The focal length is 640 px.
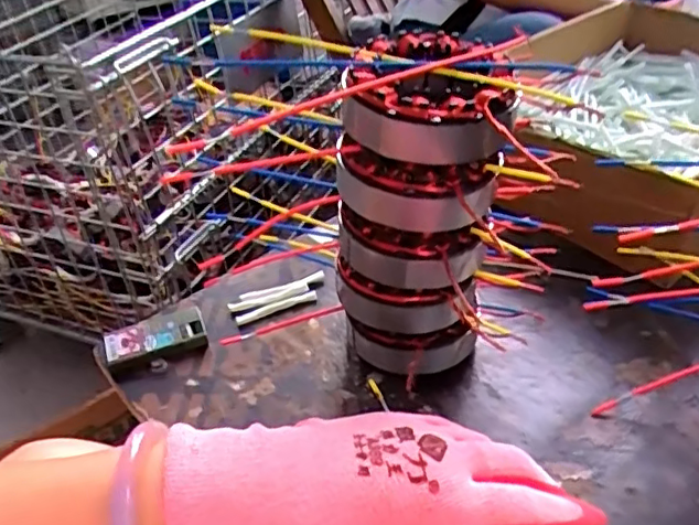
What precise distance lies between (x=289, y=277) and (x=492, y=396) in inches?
6.98

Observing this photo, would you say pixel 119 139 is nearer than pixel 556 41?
No

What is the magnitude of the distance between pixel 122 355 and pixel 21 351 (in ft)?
3.497

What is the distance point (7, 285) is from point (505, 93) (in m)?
1.131

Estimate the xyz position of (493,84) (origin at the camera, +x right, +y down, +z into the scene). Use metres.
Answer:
(0.069, -0.085, 0.306)

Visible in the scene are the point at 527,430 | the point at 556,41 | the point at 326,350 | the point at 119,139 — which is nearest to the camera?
the point at 527,430

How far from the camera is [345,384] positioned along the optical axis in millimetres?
415

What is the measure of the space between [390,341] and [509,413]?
0.274 feet

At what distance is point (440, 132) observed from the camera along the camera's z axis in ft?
0.972

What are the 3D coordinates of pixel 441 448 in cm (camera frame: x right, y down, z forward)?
(3.9, 7.8, 26.9)

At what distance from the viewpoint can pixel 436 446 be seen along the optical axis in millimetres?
268

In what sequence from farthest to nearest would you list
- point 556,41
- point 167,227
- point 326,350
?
point 167,227, point 556,41, point 326,350

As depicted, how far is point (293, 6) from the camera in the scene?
1238 millimetres

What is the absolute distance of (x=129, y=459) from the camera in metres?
0.260

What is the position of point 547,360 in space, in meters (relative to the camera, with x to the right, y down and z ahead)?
(0.129, 0.064, 0.420)

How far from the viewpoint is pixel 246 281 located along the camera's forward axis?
0.490 metres

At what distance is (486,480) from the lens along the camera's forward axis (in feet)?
0.881

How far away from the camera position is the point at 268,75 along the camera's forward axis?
1.056 metres

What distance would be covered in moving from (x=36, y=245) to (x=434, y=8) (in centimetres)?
76.1

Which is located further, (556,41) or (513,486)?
(556,41)

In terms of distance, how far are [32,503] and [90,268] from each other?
0.868 metres

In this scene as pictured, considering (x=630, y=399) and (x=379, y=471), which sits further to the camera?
(x=630, y=399)

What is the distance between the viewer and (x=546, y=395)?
396 millimetres
